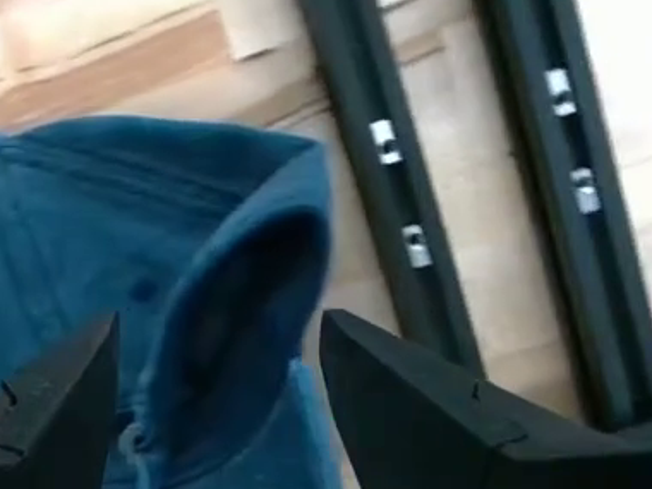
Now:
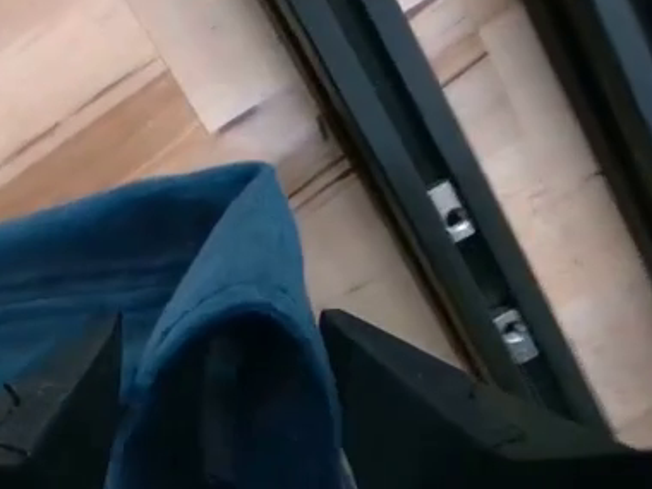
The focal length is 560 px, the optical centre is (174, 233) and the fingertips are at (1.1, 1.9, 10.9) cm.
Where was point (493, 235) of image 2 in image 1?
[412, 168]
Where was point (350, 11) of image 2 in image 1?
out of view
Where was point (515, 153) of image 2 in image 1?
[451, 126]
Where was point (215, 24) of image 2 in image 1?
out of view
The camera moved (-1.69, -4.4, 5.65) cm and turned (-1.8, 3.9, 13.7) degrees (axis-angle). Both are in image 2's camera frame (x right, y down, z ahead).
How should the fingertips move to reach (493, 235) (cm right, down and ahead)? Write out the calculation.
In image 1: (412, 168)
Lens distortion: small
With the camera's turn undone = (412, 168) rotated by (1.8, -3.9, -13.7) degrees = (346, 103)
Parallax in x = 346 − 493 = -147 px
Pixels from centre = 346 − 174 = 172 px
Depth = (focal length × move right − pixels from centre × move ahead) / parallax = (560 × (-1.69) − 172 × 5.65) / (-147) = (-946.4 − 971.8) / (-147) = -1918.2 / (-147) = 13.0 cm
Right of the camera = (x − centre x) × depth / focal length = (493 − 174) × 13.0 / 560 = 7.4 cm
Down from the camera = (y − centre y) × depth / focal length = (235 − 233) × 13.0 / 560 = 0.0 cm
Offset = (right, down, depth) − fingertips = (7.4, 0.0, 13.0) − (1.1, 1.9, 10.9) = (6.3, -1.9, 2.1) cm
Between the fingers? no
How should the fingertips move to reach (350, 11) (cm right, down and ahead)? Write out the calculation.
In image 1: out of view, so can't triangulate
Depth by eye ≈ 12.1 cm
Right of the camera = (x − centre x) × depth / focal length = (350 − 174) × 12.1 / 560 = 3.8 cm
Down from the camera = (y − centre y) × depth / focal length = (11 − 233) × 12.1 / 560 = -4.8 cm
Offset = (right, down, depth) − fingertips = (3.8, -4.8, 12.1) − (1.1, 1.9, 10.9) = (2.7, -6.7, 1.2) cm
Between the fingers? no
